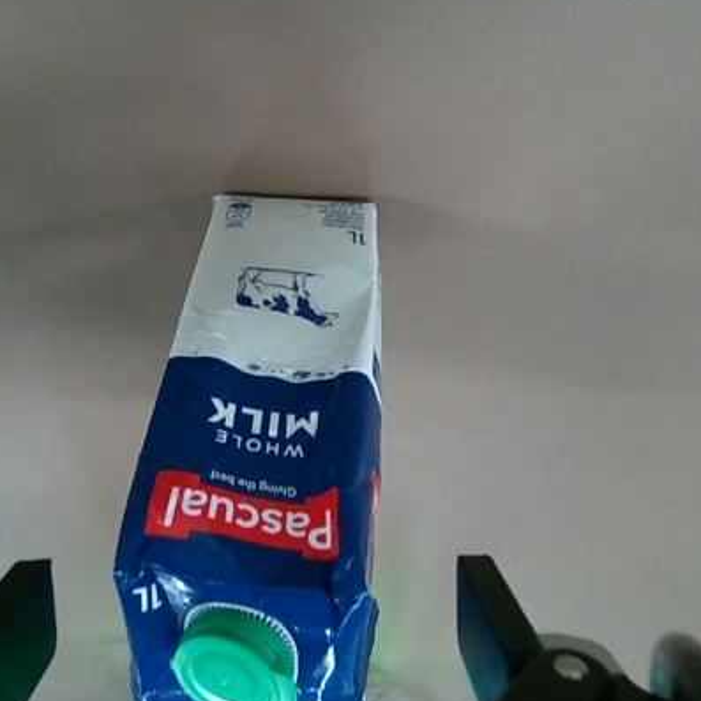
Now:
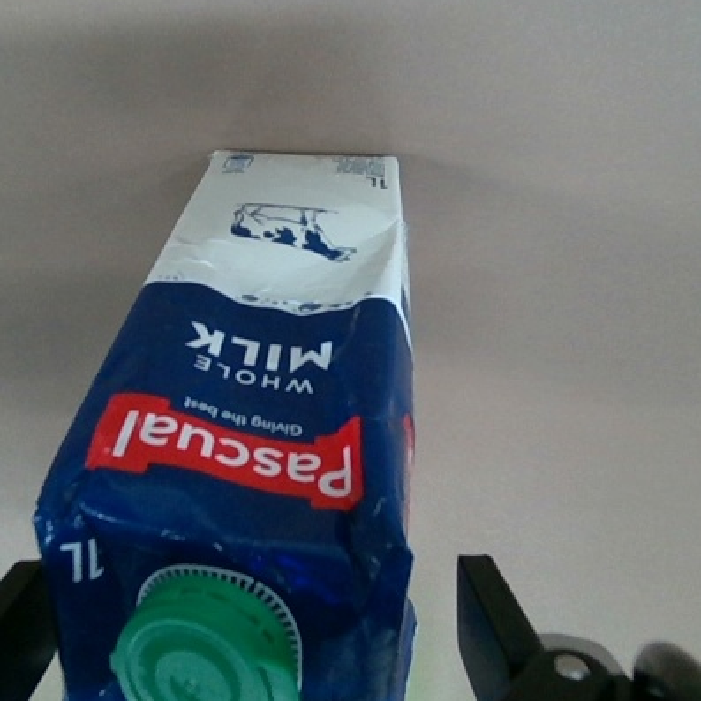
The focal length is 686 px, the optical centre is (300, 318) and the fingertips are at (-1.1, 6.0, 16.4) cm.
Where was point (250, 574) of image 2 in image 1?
[262, 610]
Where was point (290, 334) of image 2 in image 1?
[286, 402]
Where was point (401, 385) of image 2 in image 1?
[371, 445]
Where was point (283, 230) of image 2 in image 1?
[278, 297]
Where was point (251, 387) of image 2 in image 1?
[258, 454]
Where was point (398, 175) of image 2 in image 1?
[375, 226]
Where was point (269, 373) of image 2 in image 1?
[271, 440]
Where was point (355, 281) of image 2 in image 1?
[337, 349]
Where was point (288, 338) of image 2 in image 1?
[285, 405]
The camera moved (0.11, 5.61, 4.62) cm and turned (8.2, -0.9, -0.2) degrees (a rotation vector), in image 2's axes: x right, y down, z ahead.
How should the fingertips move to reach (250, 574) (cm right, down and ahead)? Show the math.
Match in image 1: (262, 610)
Lens distortion: small
Without the rotation = (262, 610) rotated by (-8.2, 0.9, 0.2) degrees = (269, 734)
Parallax in y = 734 − 574 = 160 px
Pixels from centre = 734 − 318 = 416 px
Depth = (focal length × move down − pixels from centre × move ahead) ÷ parallax = (686 × 5.61 − 416 × 4.62) ÷ 160 = (3848.46 − 1921.92) ÷ 160 = 1926.54 ÷ 160 = 12.0 cm
Right of the camera = (x − centre x) × depth ÷ focal length = (250 − 300) × 12.0 ÷ 686 = -0.9 cm
Down from the camera = (y − centre y) × depth ÷ focal length = (574 − 318) × 12.0 ÷ 686 = 4.5 cm
Offset = (right, down, depth) − fingertips = (-0.9, 4.5, 12.0) − (-1.1, 6.0, 16.4) = (0.2, -1.5, -4.4) cm
Would closing now pinch that exact spot? no
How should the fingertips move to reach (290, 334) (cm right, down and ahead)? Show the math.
Match in image 1: (286, 402)
Lens distortion: small
Without the rotation = (286, 402) rotated by (-8.2, 0.9, 0.2) degrees = (296, 504)
Parallax in y = 504 − 334 = 170 px
Pixels from centre = 504 − 318 = 186 px
Depth = (focal length × move down − pixels from centre × move ahead) ÷ parallax = (686 × 5.61 − 186 × 4.62) ÷ 170 = (3848.46 − 859.32) ÷ 170 = 2989.14 ÷ 170 = 17.6 cm
Right of the camera = (x − centre x) × depth ÷ focal length = (290 − 300) × 17.6 ÷ 686 = -0.3 cm
Down from the camera = (y − centre y) × depth ÷ focal length = (334 − 318) × 17.6 ÷ 686 = 0.4 cm
Offset = (right, down, depth) − fingertips = (-0.3, 0.4, 17.6) − (-1.1, 6.0, 16.4) = (0.8, -5.6, 1.2) cm
Would closing now pinch that exact spot? no
